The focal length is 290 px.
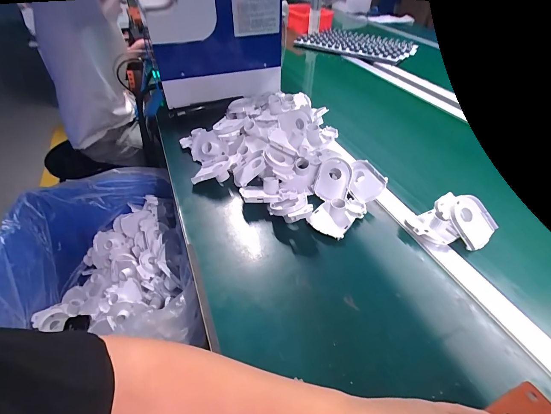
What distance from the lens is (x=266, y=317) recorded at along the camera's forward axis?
36.9 centimetres

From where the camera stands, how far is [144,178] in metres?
0.80

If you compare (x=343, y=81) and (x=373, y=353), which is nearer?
(x=373, y=353)

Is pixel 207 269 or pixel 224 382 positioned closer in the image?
pixel 224 382

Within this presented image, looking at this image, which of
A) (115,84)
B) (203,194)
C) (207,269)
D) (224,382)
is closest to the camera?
(224,382)

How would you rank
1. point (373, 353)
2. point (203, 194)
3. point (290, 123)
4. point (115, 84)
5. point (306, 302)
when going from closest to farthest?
point (373, 353), point (306, 302), point (203, 194), point (290, 123), point (115, 84)

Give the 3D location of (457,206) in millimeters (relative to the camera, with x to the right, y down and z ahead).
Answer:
(285, 0, 451)

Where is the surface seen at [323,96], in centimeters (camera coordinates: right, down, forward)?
(24.3, -56.0, 147.2)

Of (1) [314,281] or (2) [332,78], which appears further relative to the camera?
(2) [332,78]

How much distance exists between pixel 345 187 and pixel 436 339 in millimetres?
273

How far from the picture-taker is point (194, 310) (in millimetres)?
483

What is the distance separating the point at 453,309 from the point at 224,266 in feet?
1.05

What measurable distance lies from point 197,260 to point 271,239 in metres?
0.12

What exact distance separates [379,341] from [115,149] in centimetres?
104.1

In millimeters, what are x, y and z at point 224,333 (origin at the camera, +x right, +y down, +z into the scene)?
(-63, 158, 360)

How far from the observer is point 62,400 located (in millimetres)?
204

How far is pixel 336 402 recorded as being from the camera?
0.24 meters

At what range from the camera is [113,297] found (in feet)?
2.15

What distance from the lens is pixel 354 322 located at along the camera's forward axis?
37.0 cm

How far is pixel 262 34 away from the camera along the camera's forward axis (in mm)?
682

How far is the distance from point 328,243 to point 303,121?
29.3cm

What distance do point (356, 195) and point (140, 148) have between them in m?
0.86

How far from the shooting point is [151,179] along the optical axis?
0.81m
